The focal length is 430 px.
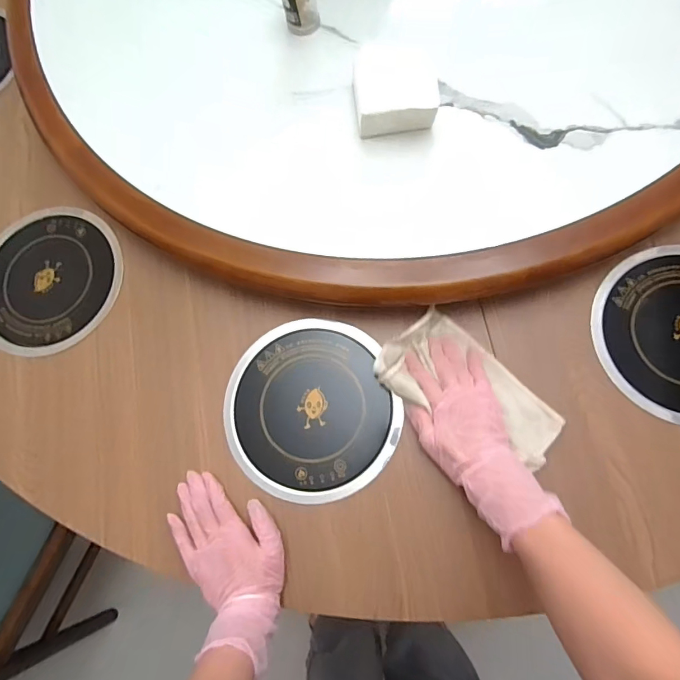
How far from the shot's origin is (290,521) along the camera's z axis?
0.514m

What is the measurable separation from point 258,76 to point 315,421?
45.4 cm

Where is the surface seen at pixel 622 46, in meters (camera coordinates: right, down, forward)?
(0.358, -0.373, 0.528)

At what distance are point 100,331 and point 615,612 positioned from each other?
629mm

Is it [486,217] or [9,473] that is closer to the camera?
[486,217]

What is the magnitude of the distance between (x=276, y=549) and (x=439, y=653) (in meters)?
0.723

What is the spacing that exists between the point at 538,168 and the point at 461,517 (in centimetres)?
41.1

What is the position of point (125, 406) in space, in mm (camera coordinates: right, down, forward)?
(-278, 85, 571)

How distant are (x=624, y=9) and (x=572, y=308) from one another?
395mm

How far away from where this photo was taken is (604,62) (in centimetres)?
52.8

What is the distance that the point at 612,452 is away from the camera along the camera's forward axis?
1.594ft

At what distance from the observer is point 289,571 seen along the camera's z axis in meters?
0.504

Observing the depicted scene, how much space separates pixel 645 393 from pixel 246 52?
2.152 ft

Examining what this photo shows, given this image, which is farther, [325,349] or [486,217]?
[325,349]

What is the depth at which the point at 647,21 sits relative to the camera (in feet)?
1.724

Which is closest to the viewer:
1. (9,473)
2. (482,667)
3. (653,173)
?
(653,173)

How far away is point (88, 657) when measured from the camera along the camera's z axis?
3.981 ft

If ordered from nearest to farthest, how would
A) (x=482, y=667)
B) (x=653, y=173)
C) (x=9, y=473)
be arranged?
1. (x=653, y=173)
2. (x=9, y=473)
3. (x=482, y=667)

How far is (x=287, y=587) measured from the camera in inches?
19.64

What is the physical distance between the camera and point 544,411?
0.490 metres

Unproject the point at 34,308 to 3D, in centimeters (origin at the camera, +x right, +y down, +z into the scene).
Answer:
(-42.5, -4.4, 61.2)

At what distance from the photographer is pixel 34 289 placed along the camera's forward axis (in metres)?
0.617

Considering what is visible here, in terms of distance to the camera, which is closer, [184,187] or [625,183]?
[625,183]
